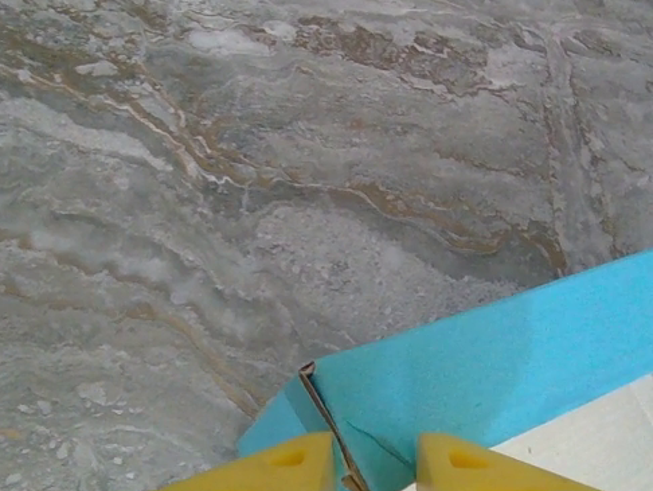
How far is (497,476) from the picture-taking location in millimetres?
69

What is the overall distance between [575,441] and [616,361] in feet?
0.503

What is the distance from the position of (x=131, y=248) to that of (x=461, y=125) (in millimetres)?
186

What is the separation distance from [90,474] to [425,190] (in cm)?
19.2

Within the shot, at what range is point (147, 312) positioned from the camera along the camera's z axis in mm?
213

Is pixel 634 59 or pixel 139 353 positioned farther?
pixel 634 59

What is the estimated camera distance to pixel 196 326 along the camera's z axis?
216 millimetres

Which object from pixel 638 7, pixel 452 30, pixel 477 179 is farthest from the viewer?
pixel 638 7

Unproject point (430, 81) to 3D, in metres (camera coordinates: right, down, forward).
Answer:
(0.060, -0.094, 0.302)

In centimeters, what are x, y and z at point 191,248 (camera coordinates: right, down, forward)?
(-5.7, 0.1, 22.8)

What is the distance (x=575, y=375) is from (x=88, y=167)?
204 mm

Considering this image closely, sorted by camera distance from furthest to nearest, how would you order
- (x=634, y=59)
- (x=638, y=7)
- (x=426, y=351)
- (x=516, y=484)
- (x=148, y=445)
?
(x=638, y=7) → (x=634, y=59) → (x=148, y=445) → (x=426, y=351) → (x=516, y=484)

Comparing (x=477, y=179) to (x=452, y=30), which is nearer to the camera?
(x=477, y=179)

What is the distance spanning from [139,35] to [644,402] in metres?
0.313

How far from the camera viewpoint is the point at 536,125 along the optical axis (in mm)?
313

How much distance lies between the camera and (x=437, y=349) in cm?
10.6

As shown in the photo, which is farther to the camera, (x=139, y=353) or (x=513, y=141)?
(x=513, y=141)

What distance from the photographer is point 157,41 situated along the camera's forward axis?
0.860ft

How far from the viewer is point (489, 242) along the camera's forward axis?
271 millimetres

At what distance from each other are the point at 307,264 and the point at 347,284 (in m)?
0.020

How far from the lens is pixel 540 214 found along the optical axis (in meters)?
0.288

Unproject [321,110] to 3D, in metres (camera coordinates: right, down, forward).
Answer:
(-0.002, -0.069, 0.273)

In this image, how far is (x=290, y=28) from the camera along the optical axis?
0.945ft
